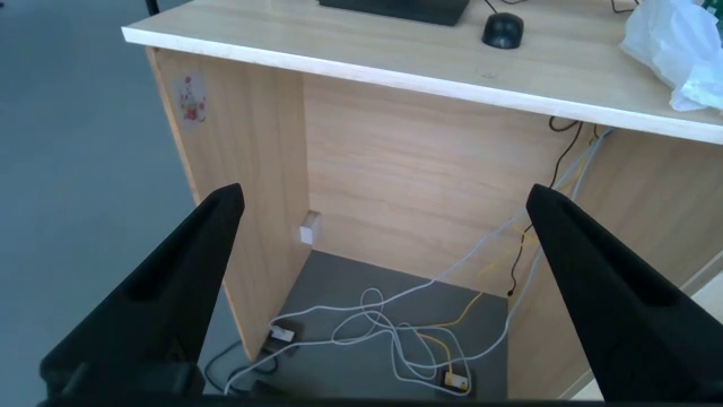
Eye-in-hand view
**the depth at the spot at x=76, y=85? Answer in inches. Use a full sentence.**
The distance between the lens and the spot at x=76, y=85 is 81.7 in.

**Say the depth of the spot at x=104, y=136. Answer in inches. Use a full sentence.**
The distance between the lens and the spot at x=104, y=136 is 70.2 in.

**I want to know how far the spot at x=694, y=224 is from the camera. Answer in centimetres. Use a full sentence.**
The spot at x=694, y=224 lies at roughly 52.4 cm from the camera.

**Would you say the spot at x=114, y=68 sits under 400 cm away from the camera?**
yes

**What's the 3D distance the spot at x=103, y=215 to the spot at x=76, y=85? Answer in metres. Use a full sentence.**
From the spot at x=103, y=215 to the spot at x=76, y=85 it is 1.103 m.

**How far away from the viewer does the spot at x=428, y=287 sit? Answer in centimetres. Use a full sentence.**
In this image, the depth of the spot at x=428, y=287 is roughly 129.6 cm.

